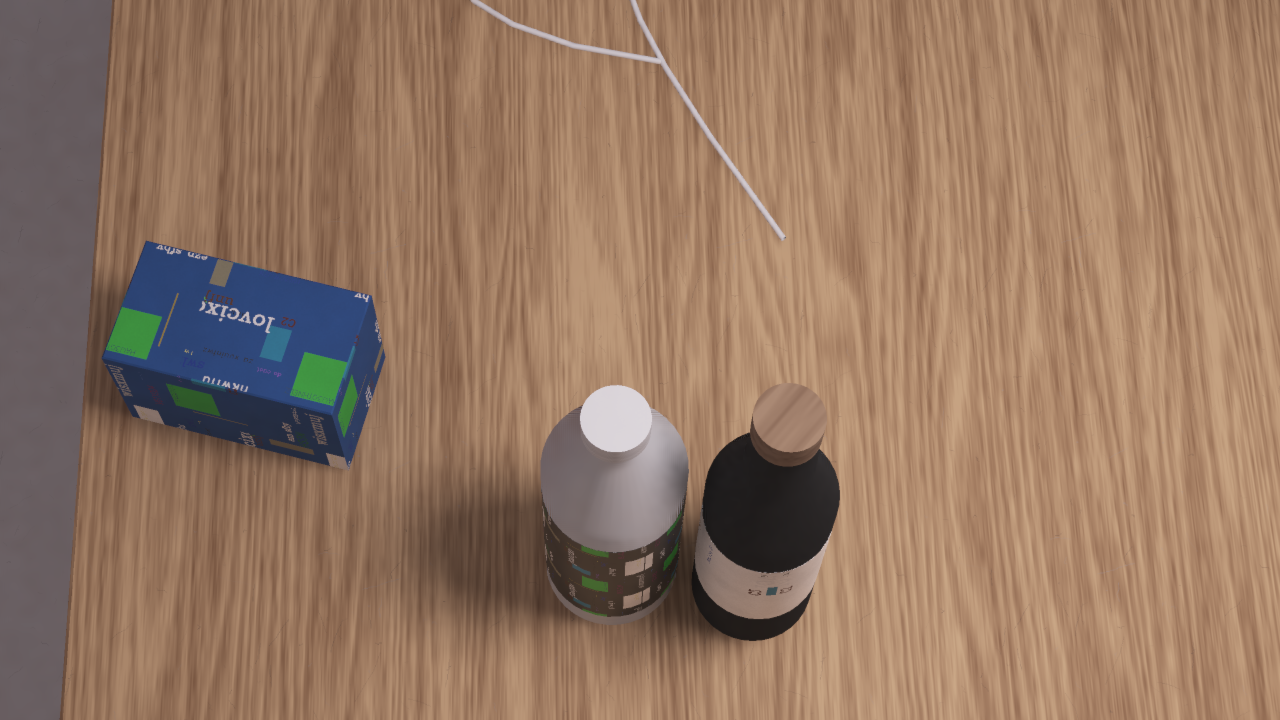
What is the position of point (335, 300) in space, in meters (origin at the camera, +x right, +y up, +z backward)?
(-0.148, 0.029, -1.072)

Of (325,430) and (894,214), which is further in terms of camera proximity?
(894,214)

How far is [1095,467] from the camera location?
3.714 ft

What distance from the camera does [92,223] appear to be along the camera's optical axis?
2.073 metres

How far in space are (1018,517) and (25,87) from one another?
1.319 metres

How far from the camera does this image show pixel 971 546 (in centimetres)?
111.4

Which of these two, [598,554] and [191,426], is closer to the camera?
[598,554]

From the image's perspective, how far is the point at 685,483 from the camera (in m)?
0.975

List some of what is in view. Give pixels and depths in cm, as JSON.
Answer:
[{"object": "box", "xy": [246, 354], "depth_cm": 106.0}]

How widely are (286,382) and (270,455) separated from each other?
0.270 ft

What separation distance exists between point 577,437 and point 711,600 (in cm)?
15.3

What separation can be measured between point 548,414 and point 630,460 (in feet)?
0.673

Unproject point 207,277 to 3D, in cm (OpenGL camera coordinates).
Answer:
(-21.0, 4.0, -107.5)

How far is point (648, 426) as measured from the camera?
92.1 centimetres

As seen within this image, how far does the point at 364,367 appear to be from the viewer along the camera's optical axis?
1099 mm

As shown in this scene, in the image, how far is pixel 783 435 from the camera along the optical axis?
0.888 metres

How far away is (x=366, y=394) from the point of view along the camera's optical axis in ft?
3.676

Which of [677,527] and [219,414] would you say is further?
[219,414]
